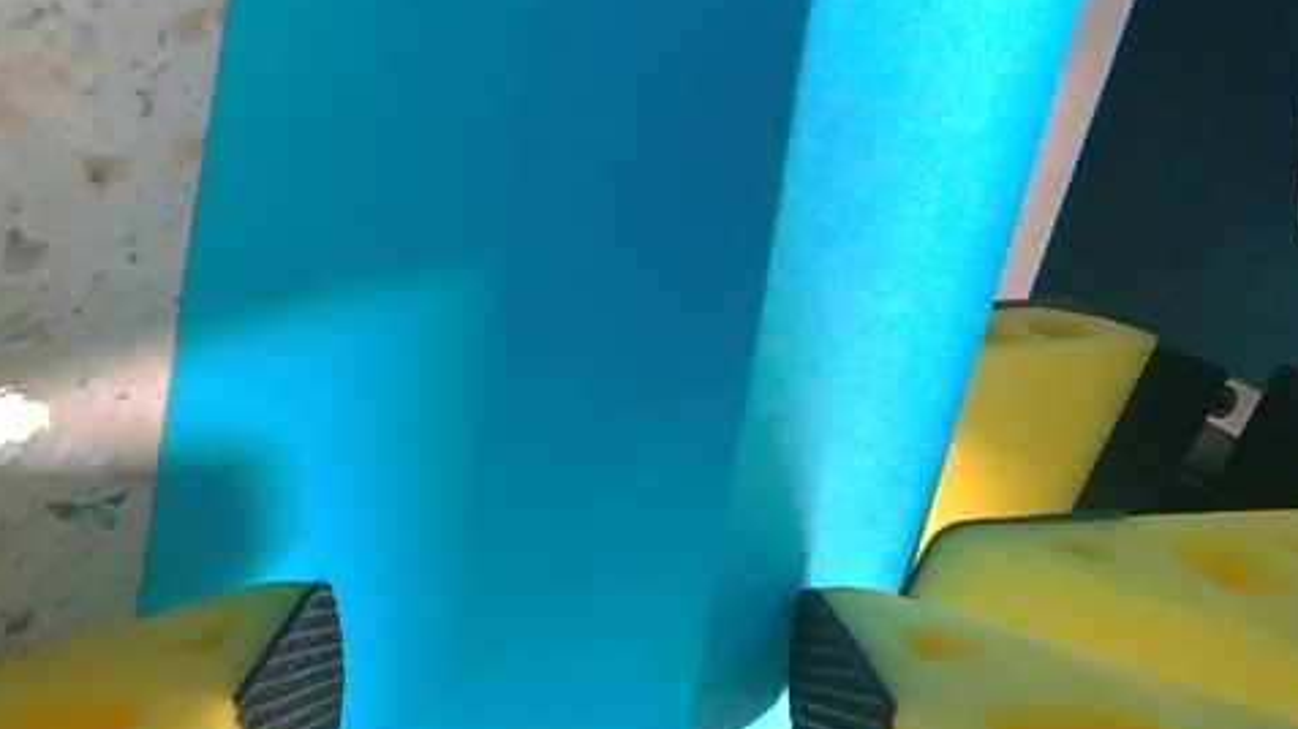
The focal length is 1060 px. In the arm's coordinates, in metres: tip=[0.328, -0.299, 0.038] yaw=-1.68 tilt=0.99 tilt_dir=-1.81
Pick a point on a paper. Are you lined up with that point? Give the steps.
Paper: at (551, 142)
Spot straight below the gripper: (563, 635)
Offset right in the image ~ 0.014 m
Offset up in the image ~ 0.040 m
Image right, in the arm's axes = (cos(yaw), sin(yaw)) = (cos(-1.68), sin(-1.68)) = (-0.109, -0.994)
Image up, in the arm's axes = (-sin(yaw), cos(yaw)) = (0.994, -0.109)
Move = offset right * image right + offset up * image up = 0.014 * (-0.109, -0.994) + 0.040 * (0.994, -0.109) = (0.038, -0.018) m
Goal = tip + move = (0.328, -0.299) + (0.038, -0.018) = (0.366, -0.317) m
Distance to move = sqrt(0.038**2 + (-0.018)**2) = 0.042 m
Lined up (within 0.02 m)? 0.042 >= 0.02, so no
